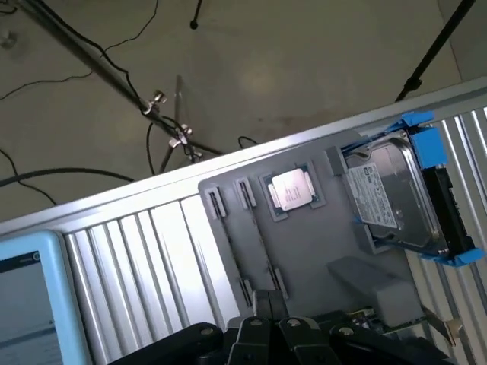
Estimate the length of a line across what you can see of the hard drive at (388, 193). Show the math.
Physical size: about 10.2 cm
Endpoints: (370, 141), (408, 249)
Apparent size = sqrt((408 - 370)^2 + (249 - 141)^2) = 114 px
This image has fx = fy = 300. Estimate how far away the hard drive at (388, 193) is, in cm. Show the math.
Depth = focal length * physical size / apparent size = 300 * 10.2 / 114 = 26.8 cm
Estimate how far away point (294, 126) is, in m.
1.237
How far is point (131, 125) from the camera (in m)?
1.226
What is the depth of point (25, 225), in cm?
36.0
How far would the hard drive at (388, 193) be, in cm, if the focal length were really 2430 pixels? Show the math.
Depth = focal length * physical size / apparent size = 2430 * 10.2 / 114 = 217.4 cm
